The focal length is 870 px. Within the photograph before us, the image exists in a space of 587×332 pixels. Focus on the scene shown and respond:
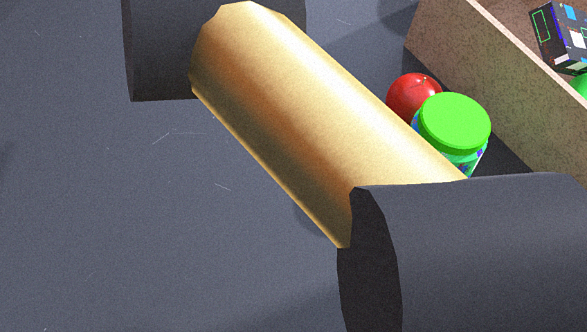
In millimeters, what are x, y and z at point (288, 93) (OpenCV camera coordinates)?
(-3, -41, 486)

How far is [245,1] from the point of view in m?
0.536

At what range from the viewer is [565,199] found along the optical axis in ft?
1.381

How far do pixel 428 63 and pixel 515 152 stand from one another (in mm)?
149

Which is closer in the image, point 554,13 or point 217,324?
point 217,324

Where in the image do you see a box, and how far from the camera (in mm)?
(561, 37), 914 mm

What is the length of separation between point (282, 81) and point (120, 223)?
39.6 cm

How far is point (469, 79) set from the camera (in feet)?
3.203

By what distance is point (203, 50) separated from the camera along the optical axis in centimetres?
52.7

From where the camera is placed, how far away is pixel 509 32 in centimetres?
90.6

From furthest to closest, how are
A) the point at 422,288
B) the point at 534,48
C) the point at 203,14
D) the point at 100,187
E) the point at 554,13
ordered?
the point at 534,48
the point at 554,13
the point at 100,187
the point at 203,14
the point at 422,288

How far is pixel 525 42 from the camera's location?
1.076 m

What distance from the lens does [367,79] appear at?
39.38 inches

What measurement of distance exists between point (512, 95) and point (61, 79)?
486 millimetres

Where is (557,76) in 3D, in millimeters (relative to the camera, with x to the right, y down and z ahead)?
(268, -91, 879)

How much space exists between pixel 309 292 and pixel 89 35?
391mm

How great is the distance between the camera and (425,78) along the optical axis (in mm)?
918

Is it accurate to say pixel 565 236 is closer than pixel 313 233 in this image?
Yes
